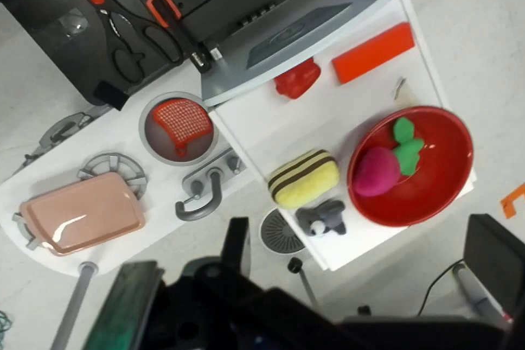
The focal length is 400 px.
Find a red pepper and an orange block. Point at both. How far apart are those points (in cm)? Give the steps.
Red pepper: at (296, 79), depth ≈ 41.9 cm
Orange block: at (393, 41), depth ≈ 43.7 cm
Gap across the image ≈ 11.6 cm
Depth gap = 43.7 − 41.9 = 1.8 cm
Distance = √(gap across the image² + depth gap²) = √(11.6² + 1.8²) = 11.7 cm
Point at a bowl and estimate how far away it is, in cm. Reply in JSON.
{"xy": [424, 192], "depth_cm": 52.5}
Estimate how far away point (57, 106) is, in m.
1.162
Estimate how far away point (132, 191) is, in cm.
86.0
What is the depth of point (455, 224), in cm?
165.0
